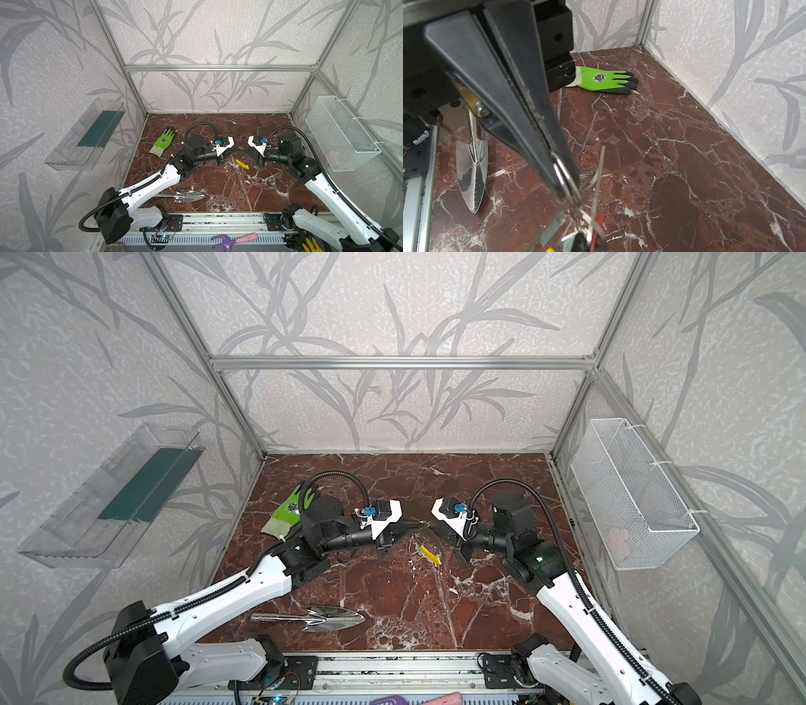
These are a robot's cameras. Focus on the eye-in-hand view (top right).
(1) please estimate depth for pixel (x=755, y=49)
Options: 1006 mm | 553 mm
Solution: 553 mm
(2) Relative to the camera, is pixel (x=742, y=88) farther off than the red tag at (x=595, y=235)?
Options: Yes | No
Solution: Yes
(3) Tell me how far into the scene pixel (x=793, y=113) sits, measured from the camera.
Options: 330 mm | 513 mm
Solution: 513 mm
(4) Distance from camera to pixel (x=464, y=10): does it exceed 40 mm?
Options: No | Yes
Solution: Yes
(5) What is the distance between the camera and pixel (x=415, y=230)?
Options: 327 mm | 202 mm | 855 mm | 529 mm
Solution: 327 mm
(6) How far apart, point to point, are pixel (x=608, y=218) and pixel (x=464, y=10)?
Options: 567 mm | 384 mm
Solution: 384 mm
(7) Tell me the distance between the camera and pixel (x=608, y=218).
Options: 223 mm | 401 mm | 124 mm
Solution: 401 mm
(8) For the log: distance between the red tag at (x=595, y=235) and pixel (x=755, y=49)?
Options: 1002 mm | 636 mm
Solution: 636 mm
